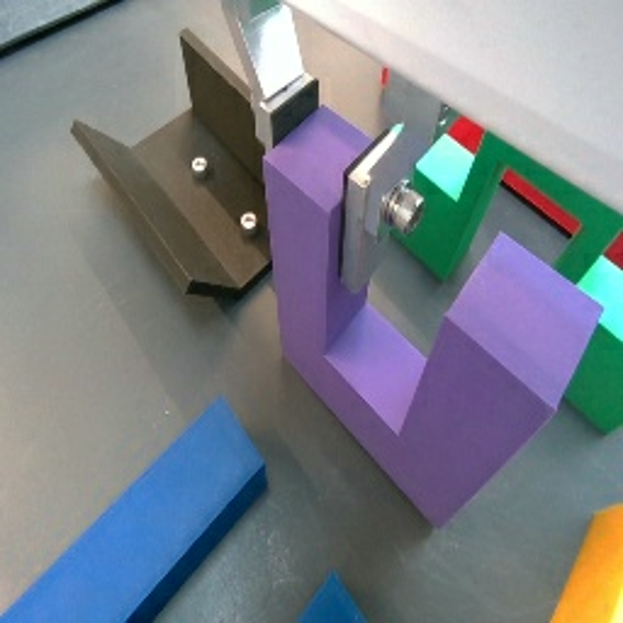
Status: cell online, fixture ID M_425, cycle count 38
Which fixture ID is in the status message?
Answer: M_425
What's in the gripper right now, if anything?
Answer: The gripper has its metal fingers on one arm of a purple U-shaped block.
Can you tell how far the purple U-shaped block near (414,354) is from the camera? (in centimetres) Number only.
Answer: 17.4
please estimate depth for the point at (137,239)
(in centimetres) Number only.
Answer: 23.6
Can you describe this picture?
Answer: A wrist-camera view of a grey work surface with several brightly coloured blocks in purple, blue, green, red and orange, plus a dark angled bracket with two screws.
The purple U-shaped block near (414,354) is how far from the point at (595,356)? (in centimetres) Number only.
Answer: 8.8
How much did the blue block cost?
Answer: The photo can't tell me what the blue block cost.
